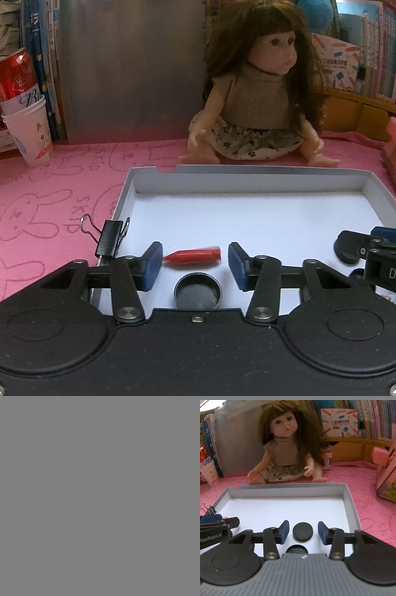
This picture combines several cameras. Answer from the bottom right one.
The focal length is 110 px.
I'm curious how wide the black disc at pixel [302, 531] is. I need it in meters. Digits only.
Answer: 0.033
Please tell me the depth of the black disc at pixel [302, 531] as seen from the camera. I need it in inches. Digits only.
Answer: 6.8
